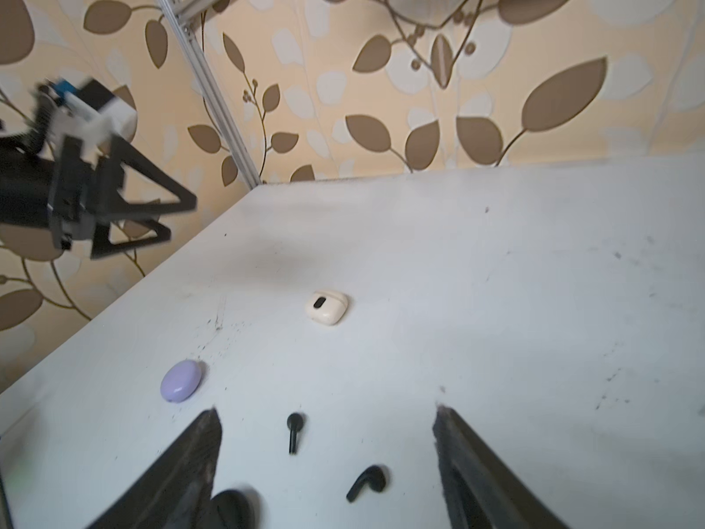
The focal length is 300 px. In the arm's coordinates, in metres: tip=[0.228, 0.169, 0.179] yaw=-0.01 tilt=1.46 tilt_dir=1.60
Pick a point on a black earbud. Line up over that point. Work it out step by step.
Black earbud: at (294, 428)
Where the gripper would land: below the image
Offset right in the image ~ -0.081 m
Offset up in the image ~ 0.096 m
Image right, in the arm's axes = (cos(yaw), sin(yaw)) = (cos(-0.01), sin(-0.01)) = (1.000, -0.010)
Image up, in the arm's axes = (-sin(yaw), cos(yaw)) = (0.010, 1.000)
Move = offset right * image right + offset up * image up = -0.081 * (1.000, -0.010) + 0.096 * (0.010, 1.000) = (-0.080, 0.097) m
New position = tip + move = (0.228, 0.169) + (-0.080, 0.097) = (0.148, 0.266) m
Distance to move = sqrt((-0.080)**2 + 0.097**2) = 0.126 m
Lined up already (within 0.02 m)? 0.126 >= 0.02, so no
